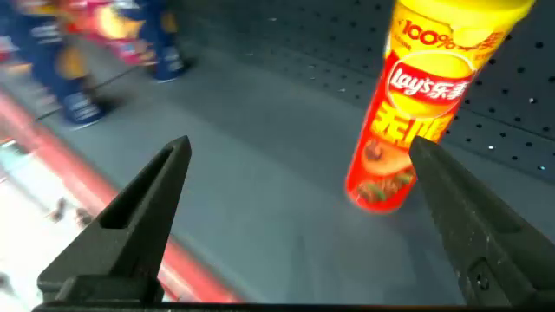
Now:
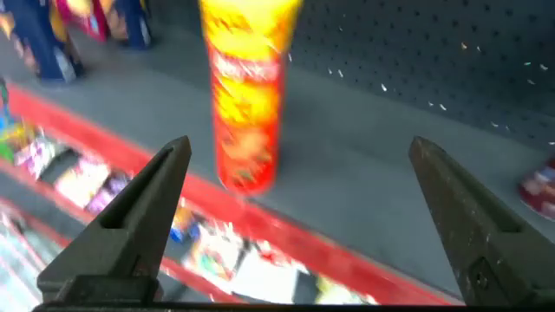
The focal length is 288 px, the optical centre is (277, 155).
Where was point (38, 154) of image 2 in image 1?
hidden
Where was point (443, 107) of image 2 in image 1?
out of view
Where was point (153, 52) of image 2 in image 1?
[186, 80]
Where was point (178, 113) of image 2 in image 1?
[194, 168]
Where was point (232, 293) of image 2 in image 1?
out of view
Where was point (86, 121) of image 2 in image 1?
[90, 175]
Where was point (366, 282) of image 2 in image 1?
out of view
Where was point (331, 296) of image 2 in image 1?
out of view
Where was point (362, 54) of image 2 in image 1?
hidden
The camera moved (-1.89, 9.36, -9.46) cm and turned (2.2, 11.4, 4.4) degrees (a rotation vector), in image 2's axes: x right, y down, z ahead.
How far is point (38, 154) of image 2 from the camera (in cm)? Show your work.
Match in image 1: hidden, so can't triangulate
Estimated depth ≈ 81.5 cm
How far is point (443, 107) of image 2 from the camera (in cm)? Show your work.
Match in image 1: out of view, so can't triangulate
Estimated depth ≈ 45.5 cm
